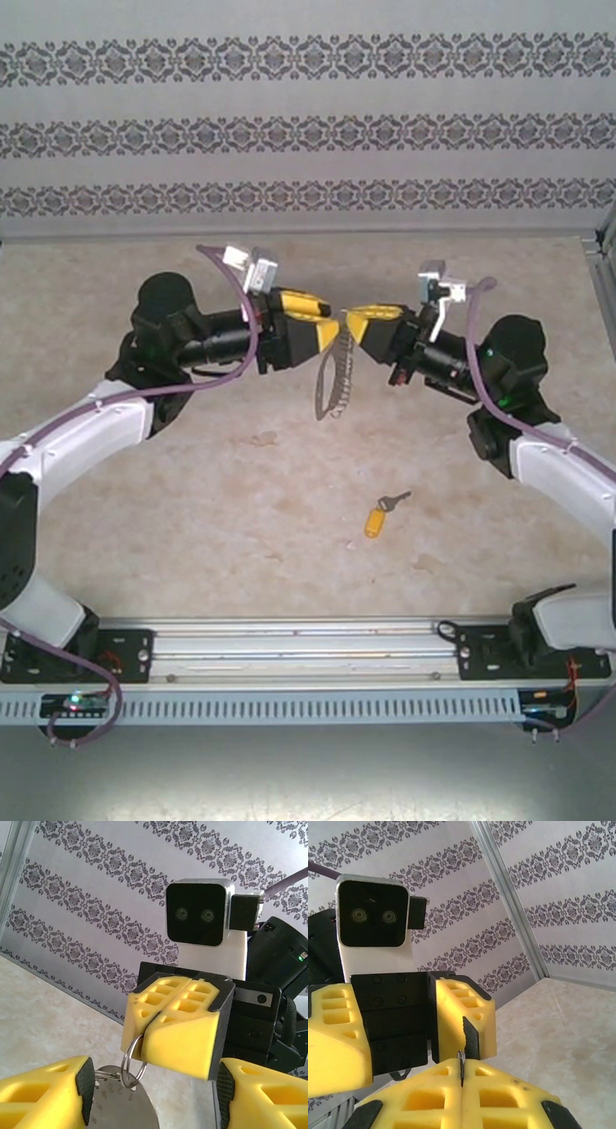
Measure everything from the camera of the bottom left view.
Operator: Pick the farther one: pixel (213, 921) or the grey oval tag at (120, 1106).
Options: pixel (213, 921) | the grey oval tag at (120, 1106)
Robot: pixel (213, 921)
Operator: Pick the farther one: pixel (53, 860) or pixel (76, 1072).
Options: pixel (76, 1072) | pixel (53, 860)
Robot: pixel (53, 860)
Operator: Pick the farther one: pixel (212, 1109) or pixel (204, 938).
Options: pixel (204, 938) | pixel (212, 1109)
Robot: pixel (212, 1109)
